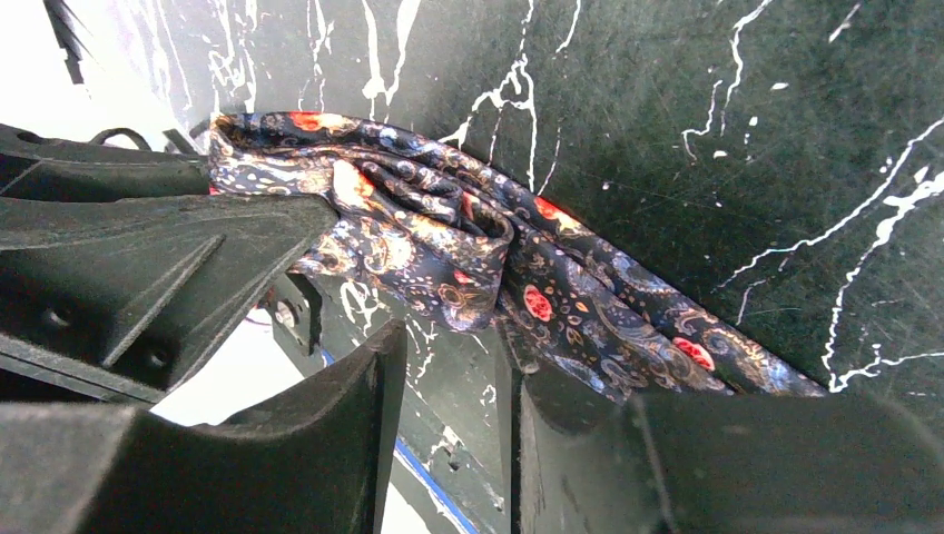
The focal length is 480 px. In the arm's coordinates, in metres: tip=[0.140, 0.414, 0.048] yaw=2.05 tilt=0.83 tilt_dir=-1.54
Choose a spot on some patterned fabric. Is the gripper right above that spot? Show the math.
Patterned fabric: pixel (446, 236)
Spot straight below the gripper: (479, 309)
Offset right in the picture ≈ -0.008 m
Offset up in the picture ≈ 0.027 m
Picture right, in the arm's axes = (cos(yaw), sin(yaw)) = (cos(2.05), sin(2.05)) = (-0.461, 0.887)
Picture up, in the arm's axes = (-sin(yaw), cos(yaw)) = (-0.887, -0.461)
Move = offset right · picture right + offset up · picture up = -0.008 · (-0.461, 0.887) + 0.027 · (-0.887, -0.461) = (-0.020, -0.020) m
Target = tip + move = (0.140, 0.414) + (-0.020, -0.020) = (0.120, 0.394) m
Distance to move = √((-0.020)² + (-0.020)²) = 0.028 m
Lined up (within 0.02 m)? 0.028 ≥ 0.02, so no
